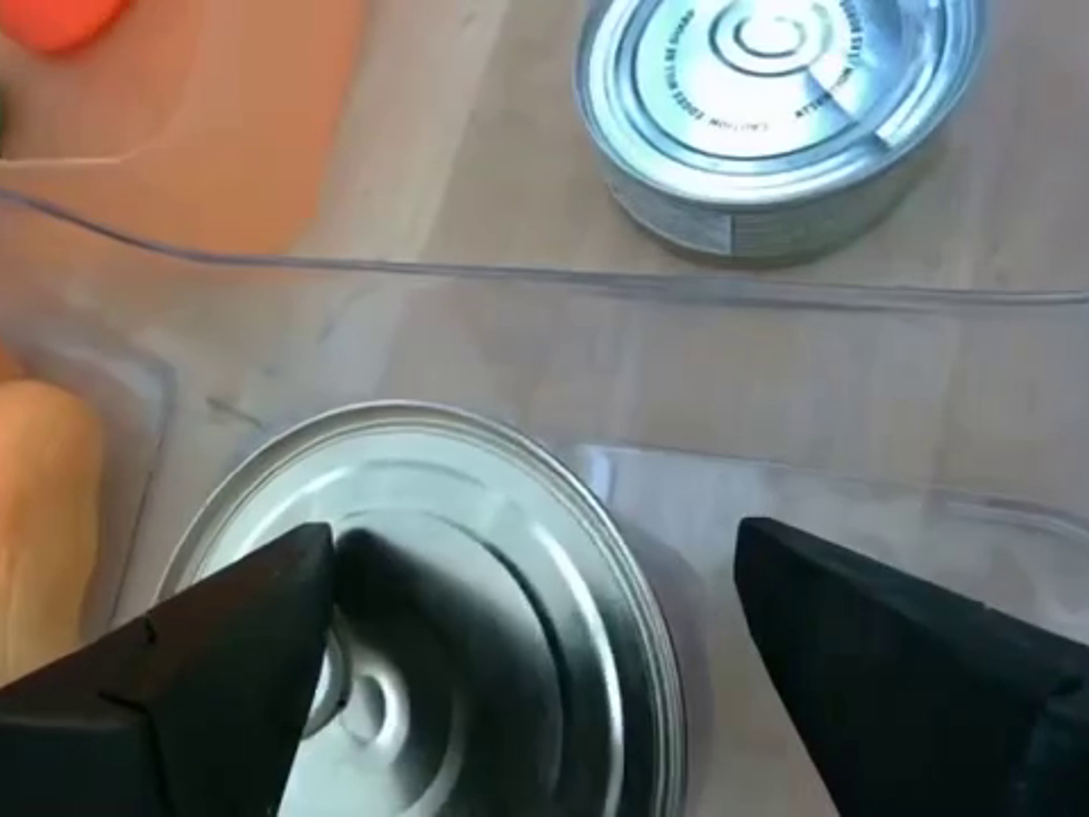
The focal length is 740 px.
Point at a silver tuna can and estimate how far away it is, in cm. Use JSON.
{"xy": [765, 105], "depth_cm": 14.8}
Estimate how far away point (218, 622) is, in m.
0.073
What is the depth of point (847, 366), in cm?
16.4
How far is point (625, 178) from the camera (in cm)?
15.9
